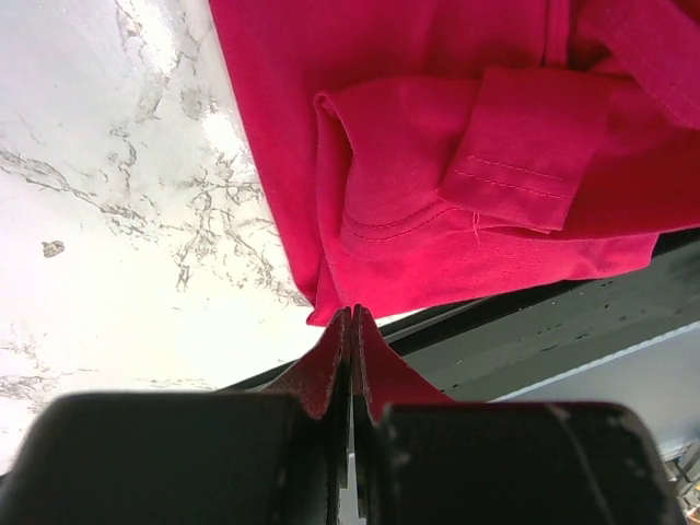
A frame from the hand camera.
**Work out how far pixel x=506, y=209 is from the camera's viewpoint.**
approximately 166 mm

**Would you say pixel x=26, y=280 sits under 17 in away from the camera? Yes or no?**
yes

